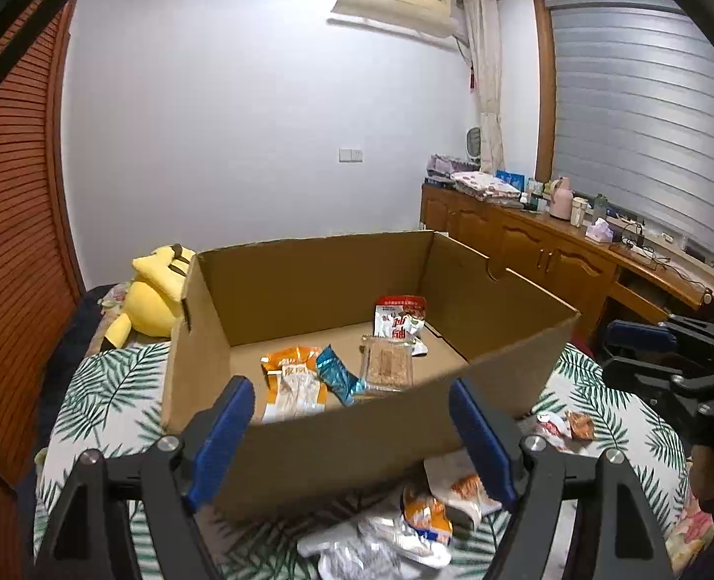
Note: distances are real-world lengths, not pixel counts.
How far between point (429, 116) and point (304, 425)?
7.811 feet

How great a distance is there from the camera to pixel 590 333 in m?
1.097

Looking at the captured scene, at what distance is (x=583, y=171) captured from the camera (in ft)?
4.482

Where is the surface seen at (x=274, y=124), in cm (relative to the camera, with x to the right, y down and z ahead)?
(-50.6, -102.9, 164.1)

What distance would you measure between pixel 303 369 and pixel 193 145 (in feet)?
5.847

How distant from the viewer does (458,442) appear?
8.38 inches

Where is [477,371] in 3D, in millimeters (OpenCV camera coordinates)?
(71, 47, 164)

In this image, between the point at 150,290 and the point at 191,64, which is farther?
the point at 191,64

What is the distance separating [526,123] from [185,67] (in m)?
2.187

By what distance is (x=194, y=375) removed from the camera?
17.6cm

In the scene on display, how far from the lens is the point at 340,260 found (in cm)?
36.4

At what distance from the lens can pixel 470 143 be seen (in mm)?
2114

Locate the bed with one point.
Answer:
(107, 407)

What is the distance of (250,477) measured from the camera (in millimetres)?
133

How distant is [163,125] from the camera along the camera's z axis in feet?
4.423

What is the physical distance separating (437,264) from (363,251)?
0.332 ft

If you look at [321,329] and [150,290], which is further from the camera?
[150,290]

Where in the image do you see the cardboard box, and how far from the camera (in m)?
[356, 447], 0.152 m

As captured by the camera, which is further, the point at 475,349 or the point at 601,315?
the point at 601,315
